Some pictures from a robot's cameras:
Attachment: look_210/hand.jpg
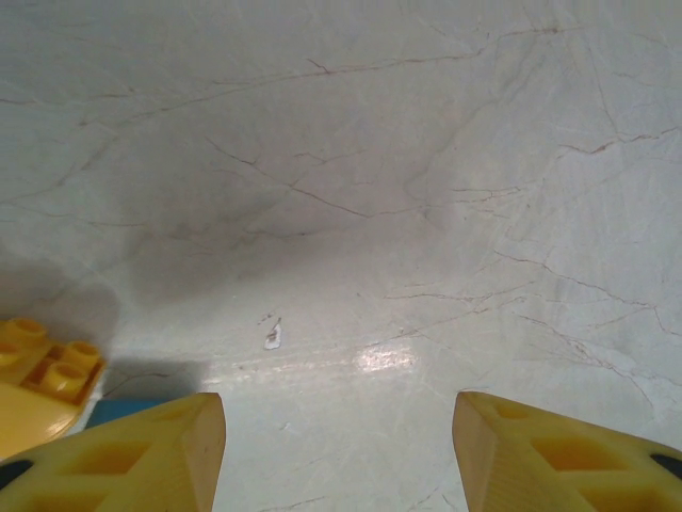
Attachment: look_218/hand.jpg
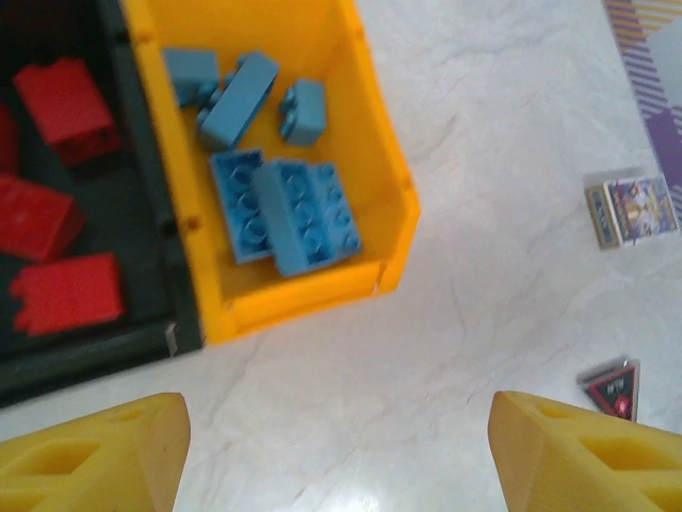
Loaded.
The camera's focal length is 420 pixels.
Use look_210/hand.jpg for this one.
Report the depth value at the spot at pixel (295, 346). 15.2 cm
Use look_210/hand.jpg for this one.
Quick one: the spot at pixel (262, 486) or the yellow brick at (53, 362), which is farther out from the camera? the spot at pixel (262, 486)
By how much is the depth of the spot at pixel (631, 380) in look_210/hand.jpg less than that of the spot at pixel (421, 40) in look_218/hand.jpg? 13.5 cm
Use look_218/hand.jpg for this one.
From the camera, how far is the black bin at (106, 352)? 19.1 cm
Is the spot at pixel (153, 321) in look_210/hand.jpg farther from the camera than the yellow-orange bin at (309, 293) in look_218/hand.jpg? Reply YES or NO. NO
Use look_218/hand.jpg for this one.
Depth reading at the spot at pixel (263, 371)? 25.8 cm
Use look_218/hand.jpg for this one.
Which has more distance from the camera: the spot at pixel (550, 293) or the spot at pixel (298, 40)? the spot at pixel (550, 293)
